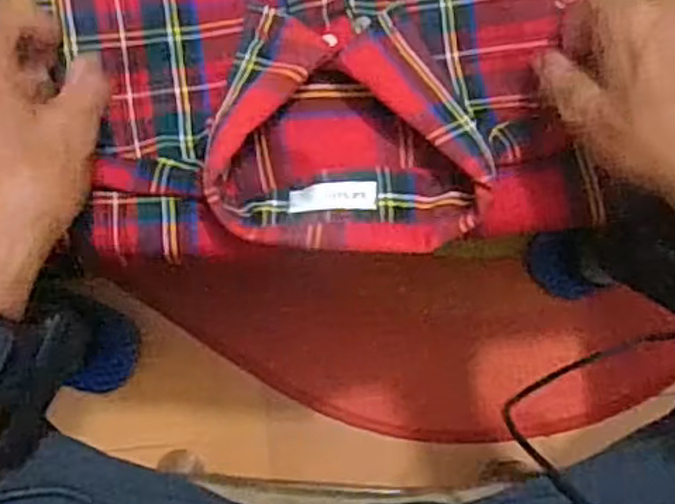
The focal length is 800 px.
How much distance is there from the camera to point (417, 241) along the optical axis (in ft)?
1.418

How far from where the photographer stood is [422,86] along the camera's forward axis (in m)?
0.436

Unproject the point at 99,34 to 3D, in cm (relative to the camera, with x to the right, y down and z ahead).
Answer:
(-13.5, -12.4, 44.1)

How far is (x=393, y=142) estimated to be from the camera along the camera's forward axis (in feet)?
1.489

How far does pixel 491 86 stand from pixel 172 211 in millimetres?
197

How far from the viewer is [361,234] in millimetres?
430

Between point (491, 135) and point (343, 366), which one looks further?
point (343, 366)

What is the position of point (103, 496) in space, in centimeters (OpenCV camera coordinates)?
(-12.1, 12.5, 42.7)

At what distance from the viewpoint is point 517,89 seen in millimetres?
456

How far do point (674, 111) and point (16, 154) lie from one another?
0.968ft

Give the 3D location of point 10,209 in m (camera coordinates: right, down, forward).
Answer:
(-0.143, -0.020, 0.348)

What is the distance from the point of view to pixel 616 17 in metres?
0.376

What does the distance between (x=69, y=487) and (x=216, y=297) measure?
0.432 m

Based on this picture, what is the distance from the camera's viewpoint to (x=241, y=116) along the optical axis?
0.438m

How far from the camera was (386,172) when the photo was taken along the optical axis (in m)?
0.446

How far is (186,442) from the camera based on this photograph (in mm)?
854

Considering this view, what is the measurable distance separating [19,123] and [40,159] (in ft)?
0.066

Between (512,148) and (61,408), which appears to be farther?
(61,408)

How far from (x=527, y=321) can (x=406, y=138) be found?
16.96 inches

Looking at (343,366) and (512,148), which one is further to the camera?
(343,366)

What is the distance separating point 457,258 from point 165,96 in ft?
1.515
